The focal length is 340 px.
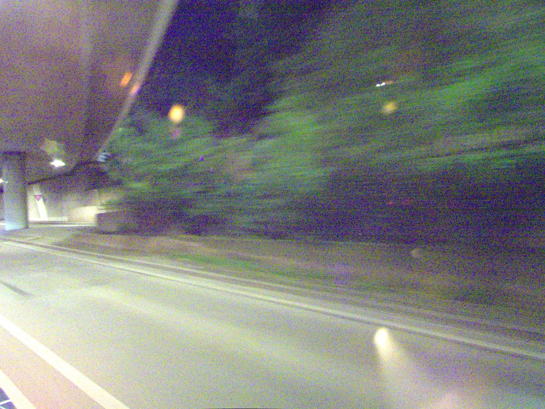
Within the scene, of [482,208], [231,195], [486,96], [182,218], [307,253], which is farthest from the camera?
[182,218]

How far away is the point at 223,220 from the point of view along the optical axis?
10.6 metres

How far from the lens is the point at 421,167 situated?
5.87m

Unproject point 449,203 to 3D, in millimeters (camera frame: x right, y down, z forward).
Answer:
(2666, -11, 5378)

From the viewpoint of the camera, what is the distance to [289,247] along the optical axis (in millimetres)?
6993

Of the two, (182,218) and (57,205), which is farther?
(57,205)

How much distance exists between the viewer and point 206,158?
27.7ft

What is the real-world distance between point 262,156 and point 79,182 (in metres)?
34.3

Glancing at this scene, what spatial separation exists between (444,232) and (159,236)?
834cm

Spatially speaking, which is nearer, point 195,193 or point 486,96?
point 486,96

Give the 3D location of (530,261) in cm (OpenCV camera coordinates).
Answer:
(338, 73, 475)

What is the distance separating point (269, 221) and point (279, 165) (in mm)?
1366

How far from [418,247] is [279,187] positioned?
311cm

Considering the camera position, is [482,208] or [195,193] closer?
[482,208]

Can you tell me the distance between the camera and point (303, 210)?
7.84 metres

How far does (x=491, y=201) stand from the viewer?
20.0 feet

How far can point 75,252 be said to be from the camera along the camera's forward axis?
11180 millimetres

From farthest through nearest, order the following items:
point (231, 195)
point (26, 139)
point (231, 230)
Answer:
1. point (26, 139)
2. point (231, 230)
3. point (231, 195)

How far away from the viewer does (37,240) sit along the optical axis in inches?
601

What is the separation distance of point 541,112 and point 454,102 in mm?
1595

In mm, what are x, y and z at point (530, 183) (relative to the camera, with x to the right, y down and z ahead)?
(3731, -295, 5258)

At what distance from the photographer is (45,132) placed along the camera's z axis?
53.7 ft

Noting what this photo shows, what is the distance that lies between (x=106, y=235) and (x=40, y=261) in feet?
10.4
